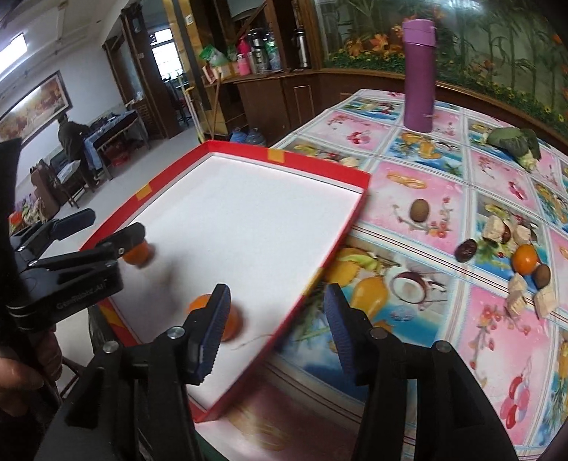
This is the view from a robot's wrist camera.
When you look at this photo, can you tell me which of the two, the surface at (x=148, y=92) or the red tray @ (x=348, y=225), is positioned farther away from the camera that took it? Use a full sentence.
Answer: Checking the surface at (x=148, y=92) against the red tray @ (x=348, y=225), the farther from the camera turns out to be the surface at (x=148, y=92).
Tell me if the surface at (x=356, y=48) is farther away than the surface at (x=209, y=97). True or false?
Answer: False.
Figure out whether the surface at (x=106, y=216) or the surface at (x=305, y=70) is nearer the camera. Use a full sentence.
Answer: In this photo, of the surface at (x=305, y=70) and the surface at (x=106, y=216), the one closer to the camera is the surface at (x=305, y=70).
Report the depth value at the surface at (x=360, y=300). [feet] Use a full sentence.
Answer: The surface at (x=360, y=300) lies at roughly 0.5 ft from the camera.
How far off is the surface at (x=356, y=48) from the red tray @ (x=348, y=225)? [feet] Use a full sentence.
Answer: As the crow flies, the red tray @ (x=348, y=225) to the surface at (x=356, y=48) is 4.5 ft.
